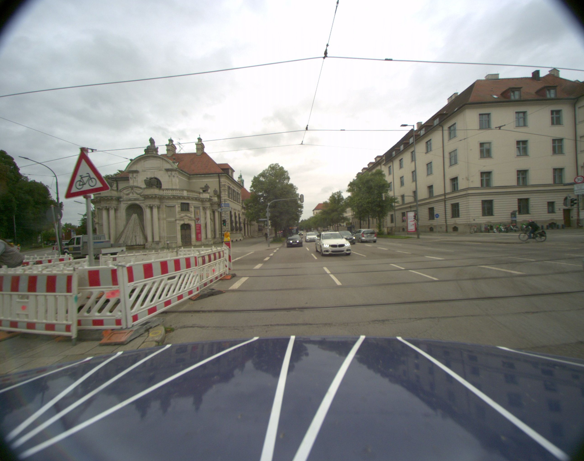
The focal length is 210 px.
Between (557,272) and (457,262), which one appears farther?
(457,262)

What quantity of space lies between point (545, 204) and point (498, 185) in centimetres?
730

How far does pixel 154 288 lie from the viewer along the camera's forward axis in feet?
12.2

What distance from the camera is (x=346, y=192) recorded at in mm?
52445

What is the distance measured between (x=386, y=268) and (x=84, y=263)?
10.2 meters

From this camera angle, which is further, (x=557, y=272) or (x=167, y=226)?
(x=167, y=226)

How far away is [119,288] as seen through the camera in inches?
120

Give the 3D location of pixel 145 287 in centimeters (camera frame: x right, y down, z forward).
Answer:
(-249, 97, 353)

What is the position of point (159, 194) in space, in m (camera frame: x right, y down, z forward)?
(-18.10, -4.94, 28.44)

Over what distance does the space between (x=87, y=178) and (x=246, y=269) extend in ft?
23.3

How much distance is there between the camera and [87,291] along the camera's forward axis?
10.0 ft

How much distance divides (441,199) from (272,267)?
1457 inches

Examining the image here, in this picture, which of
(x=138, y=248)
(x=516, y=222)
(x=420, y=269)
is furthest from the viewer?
(x=516, y=222)

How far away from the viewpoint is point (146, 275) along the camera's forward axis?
11.8 ft

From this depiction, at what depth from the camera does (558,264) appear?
8383mm

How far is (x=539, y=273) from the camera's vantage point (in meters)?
6.98

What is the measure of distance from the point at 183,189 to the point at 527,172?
48.9 meters

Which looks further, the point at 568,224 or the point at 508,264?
the point at 568,224

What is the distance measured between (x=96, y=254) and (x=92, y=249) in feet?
5.18

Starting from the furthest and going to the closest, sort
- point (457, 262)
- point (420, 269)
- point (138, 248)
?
1. point (138, 248)
2. point (457, 262)
3. point (420, 269)

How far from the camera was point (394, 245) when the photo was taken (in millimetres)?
21187

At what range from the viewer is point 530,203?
29.2 meters

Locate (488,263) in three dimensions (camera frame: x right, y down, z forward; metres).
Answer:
(8.69, 1.48, 9.06)
